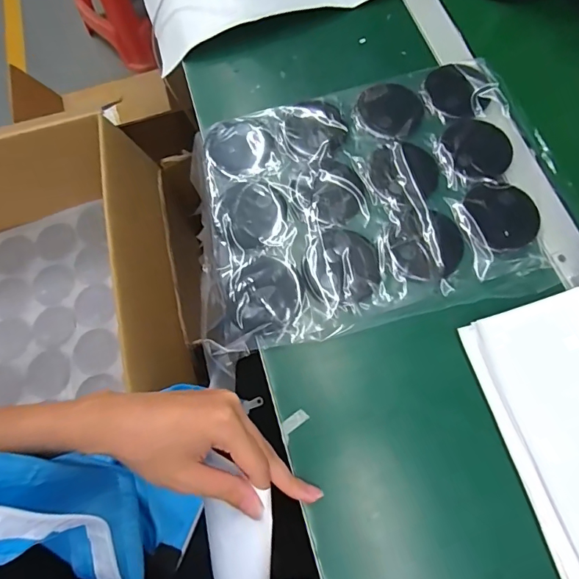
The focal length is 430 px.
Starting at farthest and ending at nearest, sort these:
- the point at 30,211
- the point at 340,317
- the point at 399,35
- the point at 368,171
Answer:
the point at 30,211 → the point at 399,35 → the point at 368,171 → the point at 340,317

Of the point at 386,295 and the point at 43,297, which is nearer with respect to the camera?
the point at 386,295

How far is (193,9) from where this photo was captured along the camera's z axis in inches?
20.80

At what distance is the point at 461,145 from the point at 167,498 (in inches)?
19.64

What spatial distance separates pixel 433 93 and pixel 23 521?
1.726 feet

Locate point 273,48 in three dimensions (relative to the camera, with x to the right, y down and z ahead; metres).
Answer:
(-0.020, -0.305, 0.522)

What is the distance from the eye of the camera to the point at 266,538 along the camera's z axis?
378 mm

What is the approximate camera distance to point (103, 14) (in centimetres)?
152.2

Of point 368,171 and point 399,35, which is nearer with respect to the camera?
point 368,171

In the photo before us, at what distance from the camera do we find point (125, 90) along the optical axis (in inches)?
46.63

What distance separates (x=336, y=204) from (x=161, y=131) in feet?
2.442

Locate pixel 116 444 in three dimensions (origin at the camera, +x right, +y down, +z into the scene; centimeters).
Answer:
(-12.8, 11.5, 33.9)

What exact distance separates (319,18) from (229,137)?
21.5 cm

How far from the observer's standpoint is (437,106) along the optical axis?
470mm

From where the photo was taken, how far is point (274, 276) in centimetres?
41.4

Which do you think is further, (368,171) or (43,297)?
(43,297)

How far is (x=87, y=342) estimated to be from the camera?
79.8 centimetres

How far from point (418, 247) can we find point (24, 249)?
31.07 inches

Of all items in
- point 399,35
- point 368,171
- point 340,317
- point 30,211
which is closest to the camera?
point 340,317

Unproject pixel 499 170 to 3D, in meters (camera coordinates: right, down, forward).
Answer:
(0.223, -0.127, 0.438)

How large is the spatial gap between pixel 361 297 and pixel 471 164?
19.1 centimetres

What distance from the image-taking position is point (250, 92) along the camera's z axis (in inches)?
19.84

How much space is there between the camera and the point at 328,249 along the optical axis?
42.3 centimetres
